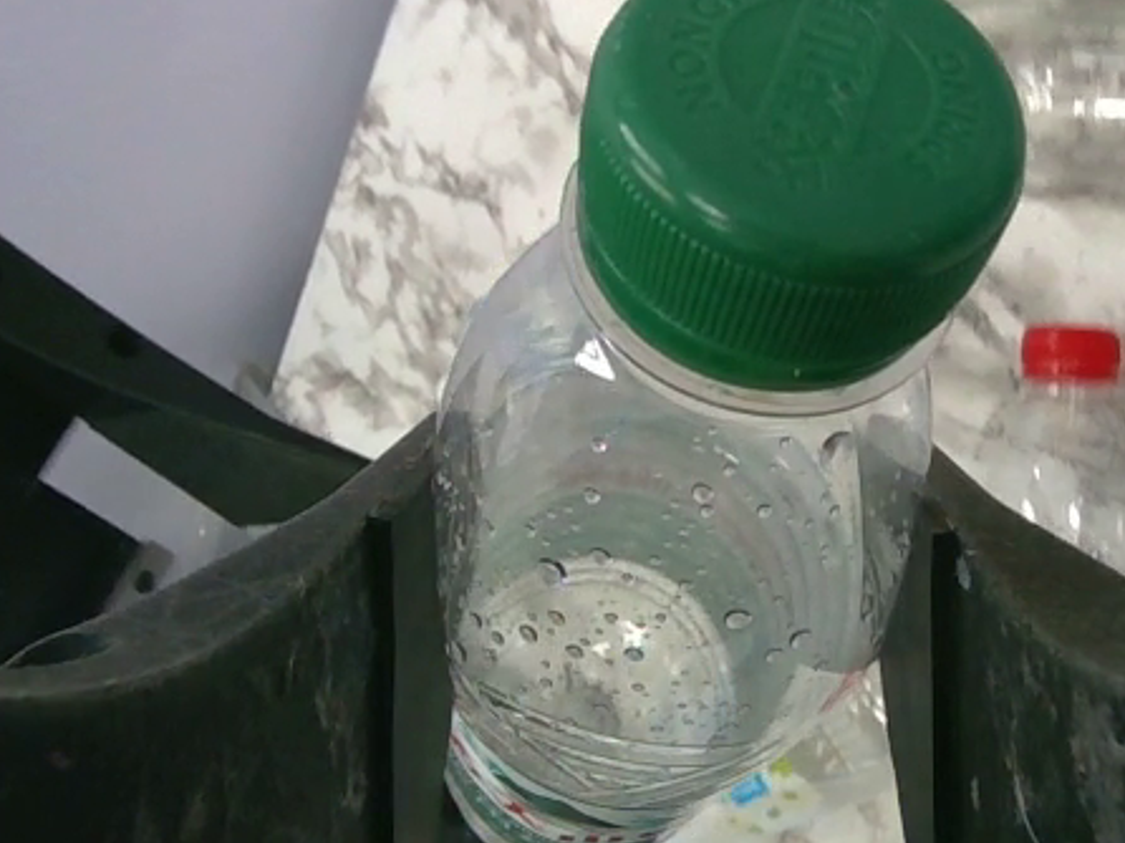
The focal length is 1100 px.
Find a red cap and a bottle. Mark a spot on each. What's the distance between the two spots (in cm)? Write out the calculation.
Red cap: at (1070, 352), depth ≈ 35.5 cm
Bottle: at (684, 450), depth ≈ 10.4 cm
Difference across the image ≈ 11.7 cm
Depth difference = 35.5 - 10.4 = 25.1 cm
Distance = sqrt(difference across the image^2 + depth difference^2) = sqrt(11.7^2 + 25.1^2) = 27.7 cm
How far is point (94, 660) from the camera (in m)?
0.070
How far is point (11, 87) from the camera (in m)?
0.644
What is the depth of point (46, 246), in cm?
69.4
